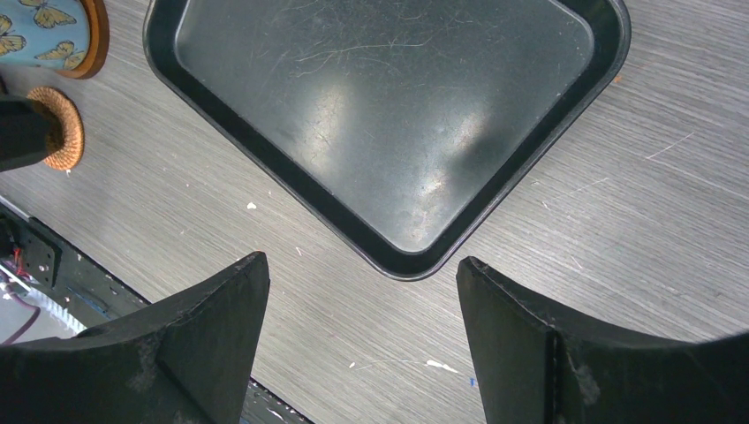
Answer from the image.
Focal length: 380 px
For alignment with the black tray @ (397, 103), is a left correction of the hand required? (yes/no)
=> no
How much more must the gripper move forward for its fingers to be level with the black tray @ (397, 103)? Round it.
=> That'd be 18 centimeters.
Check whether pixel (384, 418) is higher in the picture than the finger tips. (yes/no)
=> No.
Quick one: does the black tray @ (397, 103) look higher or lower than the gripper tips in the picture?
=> In the picture, the black tray @ (397, 103) appears higher than the gripper tips.
